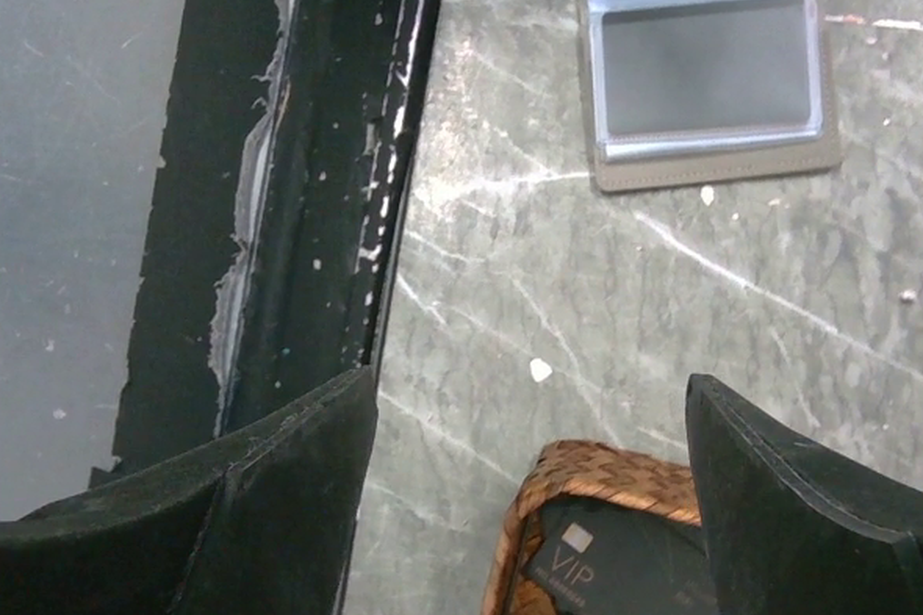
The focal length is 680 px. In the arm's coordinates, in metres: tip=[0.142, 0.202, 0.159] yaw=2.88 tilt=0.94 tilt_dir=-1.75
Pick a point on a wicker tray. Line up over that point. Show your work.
Wicker tray: at (612, 476)
Going straight down, the gripper lands at: (579, 371)
Gap right in the image ~ 0.017 m
Gap up in the image ~ -0.036 m
Image right, in the arm's axes = (cos(yaw), sin(yaw)) = (cos(2.88), sin(2.88)) = (-0.966, 0.259)
Image up, in the arm's axes = (-sin(yaw), cos(yaw)) = (-0.259, -0.966)
Move = gap right * image right + gap up * image up = 0.017 * (-0.966, 0.259) + (-0.036) * (-0.259, -0.966) = (-0.007, 0.039) m
Goal = tip + move = (0.142, 0.202) + (-0.007, 0.039) = (0.135, 0.241) m
Length of the move = sqrt((-0.007)**2 + 0.039**2) = 0.040 m
Lined up to begin with (within 0.02 m)? 0.040 >= 0.02, so no
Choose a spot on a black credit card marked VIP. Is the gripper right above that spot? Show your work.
Black credit card marked VIP: at (612, 562)
Going straight down, the gripper lands at: (579, 371)
Gap right in the image ~ 0.015 m
Gap up in the image ~ -0.082 m
Image right, in the arm's axes = (cos(yaw), sin(yaw)) = (cos(2.88), sin(2.88)) = (-0.966, 0.259)
Image up, in the arm's axes = (-sin(yaw), cos(yaw)) = (-0.259, -0.966)
Move = gap right * image right + gap up * image up = 0.015 * (-0.966, 0.259) + (-0.082) * (-0.259, -0.966) = (0.007, 0.083) m
Goal = tip + move = (0.142, 0.202) + (0.007, 0.083) = (0.149, 0.285) m
Length of the move = sqrt(0.007**2 + 0.083**2) = 0.083 m
Lined up (within 0.02 m)? 0.083 >= 0.02, so no
